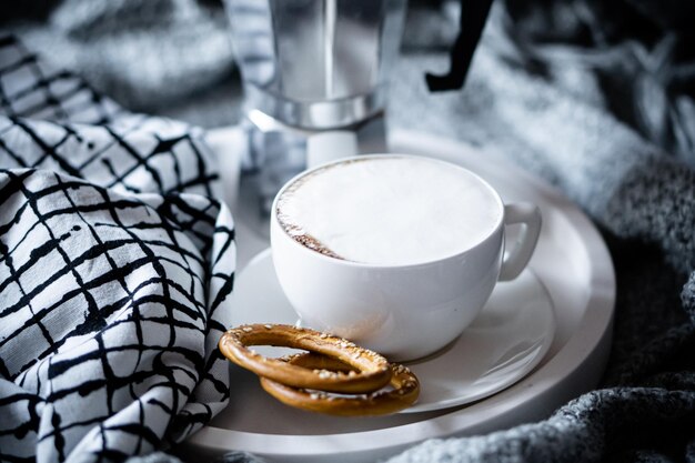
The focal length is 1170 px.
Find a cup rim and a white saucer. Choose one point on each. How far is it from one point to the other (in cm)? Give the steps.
Cup rim: at (381, 264), depth ≈ 48.6 cm
White saucer: at (456, 362), depth ≈ 52.9 cm
Difference in the image plane ≈ 5.8 cm
Depth difference = 52.9 - 48.6 = 4.3 cm
Distance = sqrt(difference in the image plane^2 + depth difference^2) = sqrt(5.8^2 + 4.3^2) = 7.2 cm
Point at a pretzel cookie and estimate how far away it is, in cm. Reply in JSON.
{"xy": [303, 374], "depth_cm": 46.8}
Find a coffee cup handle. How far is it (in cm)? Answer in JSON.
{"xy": [523, 239], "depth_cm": 56.1}
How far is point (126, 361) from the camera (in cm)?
47.6
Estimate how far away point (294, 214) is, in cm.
52.1
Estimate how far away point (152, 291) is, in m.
0.50
